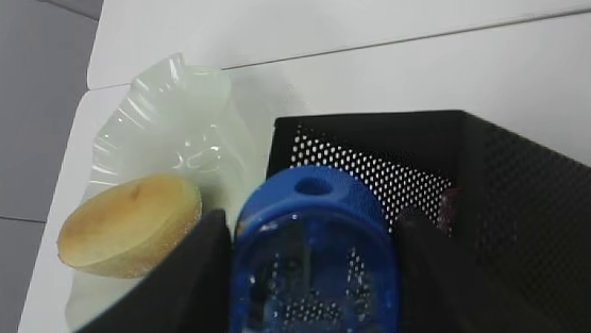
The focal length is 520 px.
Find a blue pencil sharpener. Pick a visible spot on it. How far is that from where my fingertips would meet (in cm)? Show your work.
Where the fingertips would meet: at (309, 223), depth ≈ 12.1 cm
Blue pencil sharpener: at (316, 280), depth ≈ 10.1 cm
Forward = object depth - fingertip depth = 10.1 - 12.1 = -2.0 cm
Right of the fingertips ≈ 0.1 cm
Down from the fingertips ≈ 0.7 cm
Total distance = √(forward² + right² + down²) = √((-2.0)² + 0.1² + 0.7²) = 2.1 cm
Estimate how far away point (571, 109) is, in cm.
20.9
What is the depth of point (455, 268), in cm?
9.0
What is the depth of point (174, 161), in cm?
41.7
